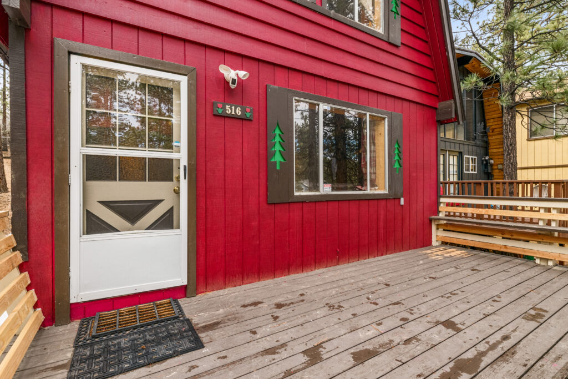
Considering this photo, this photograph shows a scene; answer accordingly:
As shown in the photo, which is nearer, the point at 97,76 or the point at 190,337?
the point at 190,337

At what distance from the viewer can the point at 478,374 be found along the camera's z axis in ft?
4.34

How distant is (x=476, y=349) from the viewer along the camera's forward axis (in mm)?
1529

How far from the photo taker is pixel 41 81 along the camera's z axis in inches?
70.5

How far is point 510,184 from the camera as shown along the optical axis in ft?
15.4

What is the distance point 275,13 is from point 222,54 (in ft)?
2.60

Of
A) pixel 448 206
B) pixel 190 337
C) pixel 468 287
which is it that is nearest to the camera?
pixel 190 337

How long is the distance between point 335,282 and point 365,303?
48 cm

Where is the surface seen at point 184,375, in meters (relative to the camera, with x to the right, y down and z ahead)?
(-0.50, 0.93, 1.32)

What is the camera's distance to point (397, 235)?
12.4 ft

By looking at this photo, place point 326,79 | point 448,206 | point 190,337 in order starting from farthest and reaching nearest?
1. point 448,206
2. point 326,79
3. point 190,337

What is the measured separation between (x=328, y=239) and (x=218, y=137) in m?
1.70

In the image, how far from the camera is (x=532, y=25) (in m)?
4.97

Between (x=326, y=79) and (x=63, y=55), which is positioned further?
(x=326, y=79)

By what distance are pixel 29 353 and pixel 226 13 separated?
2.89m

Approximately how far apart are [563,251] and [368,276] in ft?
8.24

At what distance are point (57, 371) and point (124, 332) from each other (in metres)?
0.38

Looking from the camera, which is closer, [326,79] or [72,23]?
[72,23]

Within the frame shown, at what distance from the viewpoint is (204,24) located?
7.68 feet

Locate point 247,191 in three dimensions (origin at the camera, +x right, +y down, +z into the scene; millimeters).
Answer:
(-355, 22, 2570)

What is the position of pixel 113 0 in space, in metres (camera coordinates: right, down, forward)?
(-1.29, -1.43, 1.99)

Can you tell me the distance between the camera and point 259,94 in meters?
2.64

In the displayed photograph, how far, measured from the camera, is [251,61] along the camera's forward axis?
2596 mm
